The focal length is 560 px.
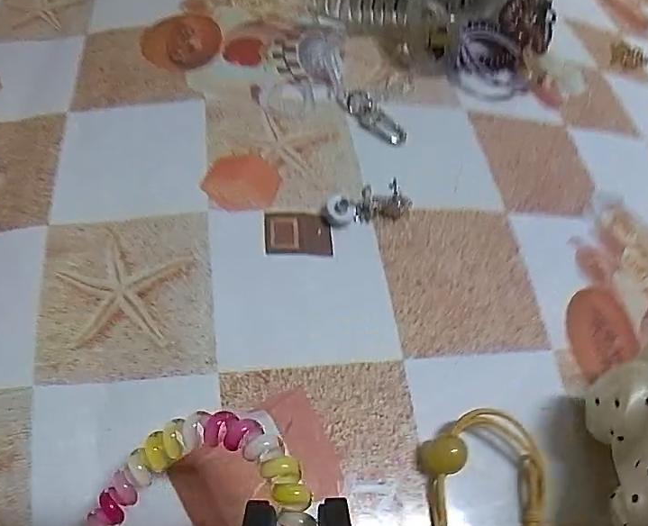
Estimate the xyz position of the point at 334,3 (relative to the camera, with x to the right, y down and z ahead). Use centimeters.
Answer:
(0.7, -14.3, 28.1)

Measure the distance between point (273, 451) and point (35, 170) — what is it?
15.9 cm

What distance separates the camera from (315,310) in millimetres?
197

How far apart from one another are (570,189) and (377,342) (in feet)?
0.462

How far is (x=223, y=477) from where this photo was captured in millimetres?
160

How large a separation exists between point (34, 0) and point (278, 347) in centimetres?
26.9

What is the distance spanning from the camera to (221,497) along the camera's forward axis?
0.514ft

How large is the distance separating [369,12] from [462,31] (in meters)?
0.052

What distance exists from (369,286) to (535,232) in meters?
0.088

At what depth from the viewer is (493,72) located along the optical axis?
29.6cm

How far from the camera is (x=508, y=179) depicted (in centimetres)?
25.3

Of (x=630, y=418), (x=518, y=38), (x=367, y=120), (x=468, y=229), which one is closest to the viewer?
(x=630, y=418)

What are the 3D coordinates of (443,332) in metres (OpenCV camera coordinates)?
(0.044, 0.025, 0.202)

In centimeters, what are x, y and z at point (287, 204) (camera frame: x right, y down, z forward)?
(-1.4, -2.3, 22.1)

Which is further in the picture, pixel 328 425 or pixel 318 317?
pixel 318 317

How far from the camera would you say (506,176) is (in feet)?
0.836

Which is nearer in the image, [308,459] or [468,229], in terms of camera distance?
[308,459]

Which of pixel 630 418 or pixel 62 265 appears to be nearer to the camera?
pixel 630 418

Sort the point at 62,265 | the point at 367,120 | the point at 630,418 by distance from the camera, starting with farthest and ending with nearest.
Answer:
the point at 367,120 > the point at 62,265 > the point at 630,418

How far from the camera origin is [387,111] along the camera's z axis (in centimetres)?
26.4

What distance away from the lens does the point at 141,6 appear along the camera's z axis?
285 mm

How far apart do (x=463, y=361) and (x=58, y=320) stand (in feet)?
0.479

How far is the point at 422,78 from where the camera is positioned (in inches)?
11.17
